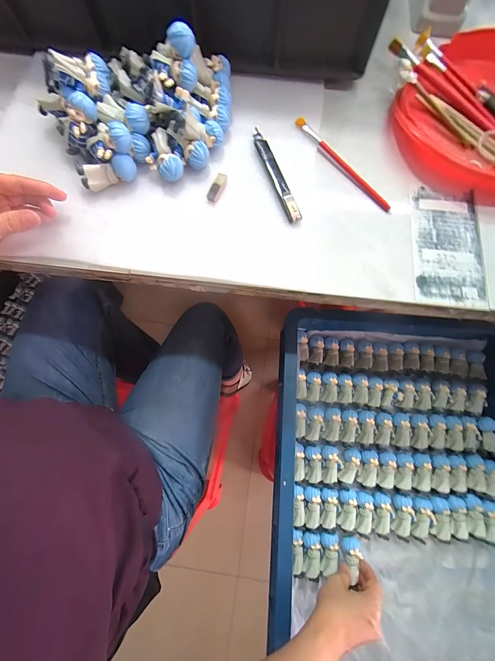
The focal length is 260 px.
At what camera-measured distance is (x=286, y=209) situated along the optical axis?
1.006 feet

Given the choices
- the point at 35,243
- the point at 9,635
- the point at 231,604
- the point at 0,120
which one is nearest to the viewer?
the point at 9,635

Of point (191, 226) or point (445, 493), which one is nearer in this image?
point (191, 226)

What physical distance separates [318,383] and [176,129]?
0.42 metres

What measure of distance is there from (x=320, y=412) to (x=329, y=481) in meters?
0.11

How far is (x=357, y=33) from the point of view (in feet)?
1.08

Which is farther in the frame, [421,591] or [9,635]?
[421,591]

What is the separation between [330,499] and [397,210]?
0.44m

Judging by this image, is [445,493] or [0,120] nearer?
[0,120]

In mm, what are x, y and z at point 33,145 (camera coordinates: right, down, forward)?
(-263, -227, 324)

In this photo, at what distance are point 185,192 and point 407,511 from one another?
0.57m

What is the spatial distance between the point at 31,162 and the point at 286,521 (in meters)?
0.58

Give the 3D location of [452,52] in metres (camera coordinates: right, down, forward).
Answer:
(0.288, -0.390, 0.369)

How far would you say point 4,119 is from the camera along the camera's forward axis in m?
0.34

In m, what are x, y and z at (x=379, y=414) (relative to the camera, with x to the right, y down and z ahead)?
(0.235, 0.150, 0.470)

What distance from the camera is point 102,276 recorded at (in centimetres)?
30.4

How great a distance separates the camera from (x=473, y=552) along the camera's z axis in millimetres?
428

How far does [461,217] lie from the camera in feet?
1.05

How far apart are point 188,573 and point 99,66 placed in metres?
1.24

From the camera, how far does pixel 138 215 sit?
30.7cm

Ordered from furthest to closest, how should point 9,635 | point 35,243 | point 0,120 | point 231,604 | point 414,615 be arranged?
point 231,604 > point 414,615 > point 0,120 > point 35,243 > point 9,635

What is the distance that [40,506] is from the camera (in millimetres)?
169

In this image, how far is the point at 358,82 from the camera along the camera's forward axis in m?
0.37
